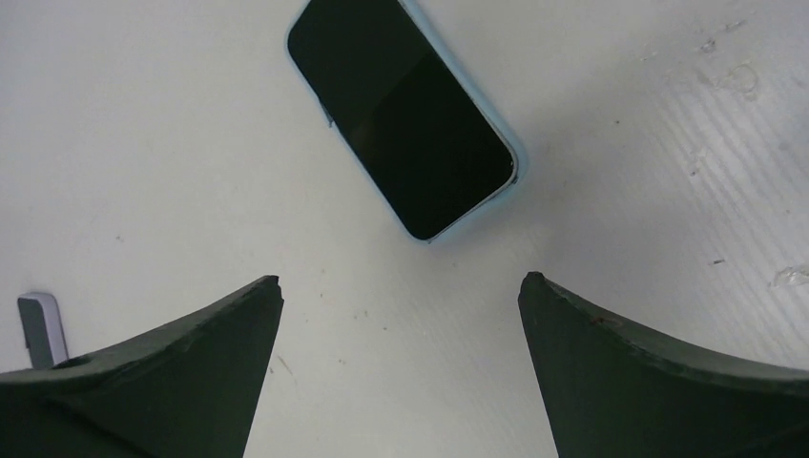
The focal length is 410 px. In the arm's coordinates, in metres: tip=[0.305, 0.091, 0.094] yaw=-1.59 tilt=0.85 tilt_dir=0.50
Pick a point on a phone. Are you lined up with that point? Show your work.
Phone: pixel (433, 143)
Where the gripper would land if it went straight down: (479, 243)
Offset right in the image ≈ -0.024 m
Offset up in the image ≈ 0.053 m
Image right, in the arm's axes = (cos(yaw), sin(yaw)) = (cos(-1.59), sin(-1.59)) = (-0.019, -1.000)
Image up, in the arm's axes = (-sin(yaw), cos(yaw)) = (1.000, -0.019)
Move = offset right * image right + offset up * image up = -0.024 * (-0.019, -1.000) + 0.053 * (1.000, -0.019) = (0.053, 0.023) m
New position = tip + move = (0.305, 0.091) + (0.053, 0.023) = (0.358, 0.114) m
Distance to move = sqrt(0.053^2 + 0.023^2) = 0.058 m
Lined up (within 0.02 m)? 0.058 >= 0.02, so no
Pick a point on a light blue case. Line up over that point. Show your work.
Light blue case: pixel (512, 143)
Where the gripper would land if it went straight down: (479, 243)
Offset right in the image ≈ 0.016 m
Offset up in the image ≈ 0.052 m
Image right, in the arm's axes = (cos(yaw), sin(yaw)) = (cos(-1.59), sin(-1.59)) = (-0.019, -1.000)
Image up, in the arm's axes = (-sin(yaw), cos(yaw)) = (1.000, -0.019)
Move = offset right * image right + offset up * image up = 0.016 * (-0.019, -1.000) + 0.052 * (1.000, -0.019) = (0.052, -0.017) m
New position = tip + move = (0.305, 0.091) + (0.052, -0.017) = (0.357, 0.074) m
Distance to move = sqrt(0.052^2 + (-0.017)^2) = 0.055 m
Lined up before moving (within 0.02 m)? 0.055 >= 0.02, so no
